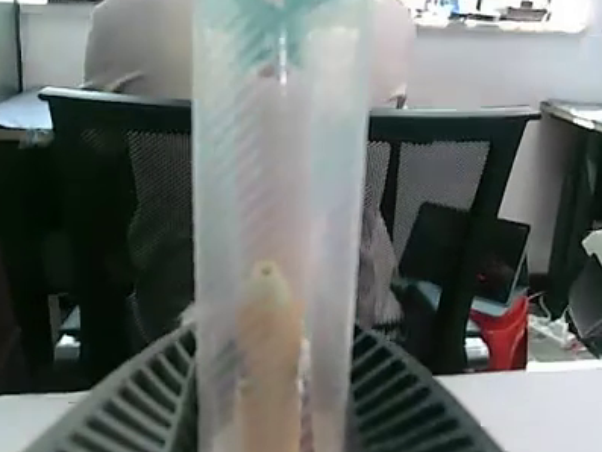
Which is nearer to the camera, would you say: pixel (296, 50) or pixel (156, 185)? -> pixel (296, 50)
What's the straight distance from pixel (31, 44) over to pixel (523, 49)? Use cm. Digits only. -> 140.8
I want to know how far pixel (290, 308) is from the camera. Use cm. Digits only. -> 13.1
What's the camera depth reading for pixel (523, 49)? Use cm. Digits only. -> 202.0
